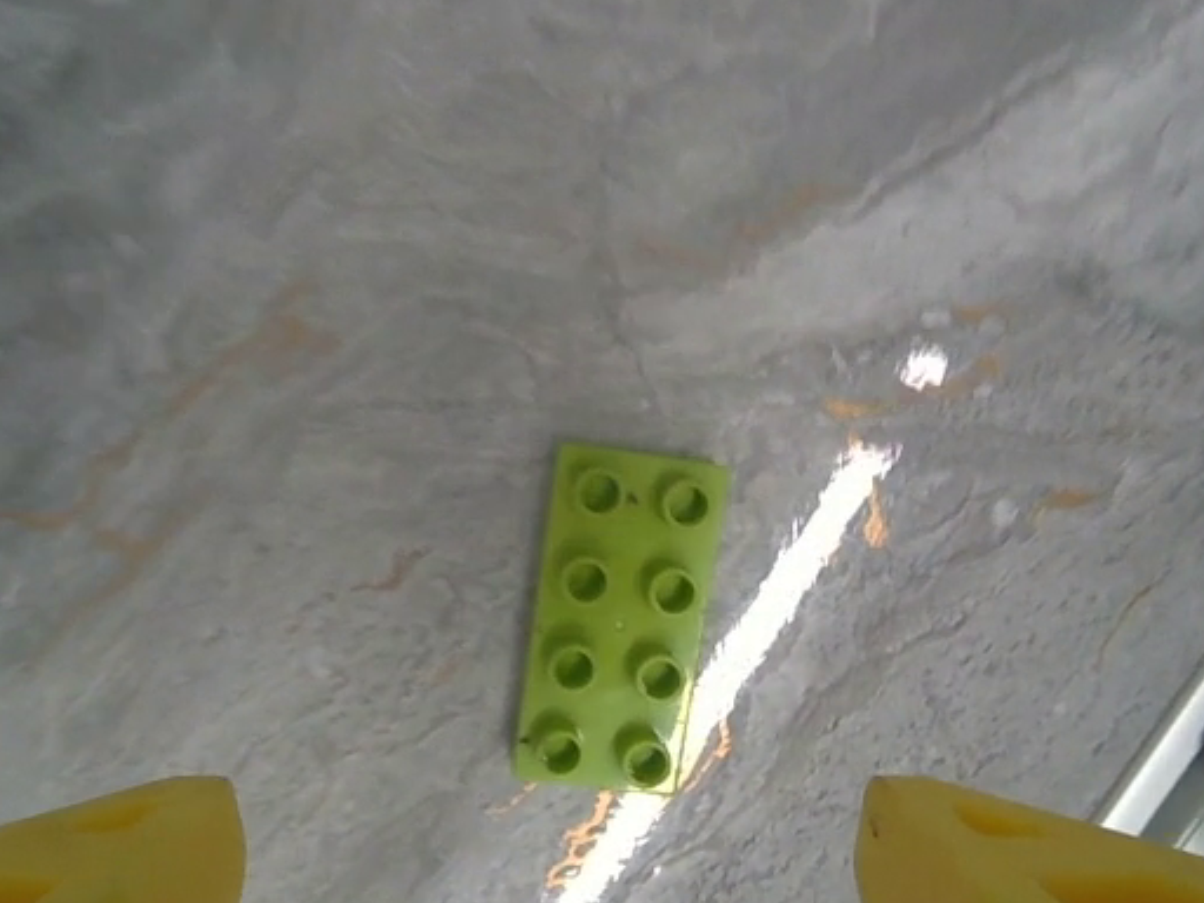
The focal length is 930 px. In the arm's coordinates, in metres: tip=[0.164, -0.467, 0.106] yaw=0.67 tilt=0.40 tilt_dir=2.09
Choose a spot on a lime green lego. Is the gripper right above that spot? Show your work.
Lime green lego: pixel (636, 516)
Going straight down, the gripper lands at: (521, 651)
Gap right in the picture ≈ 0.021 m
Gap up in the picture ≈ 0.024 m
Picture right, in the arm's axes = (cos(yaw), sin(yaw)) = (cos(0.67), sin(0.67)) = (0.784, 0.621)
Picture up, in the arm's axes = (-sin(yaw), cos(yaw)) = (-0.621, 0.784)
Move = gap right × picture right + gap up × picture up = 0.021 × (0.784, 0.621) + 0.024 × (-0.621, 0.784) = (0.002, 0.032) m
New position = tip + move = (0.164, -0.467) + (0.002, 0.032) = (0.166, -0.435) m
Distance to move = √(0.002² + 0.032²) = 0.032 m
Lined up (within 0.02 m)? 0.032 ≥ 0.02, so no
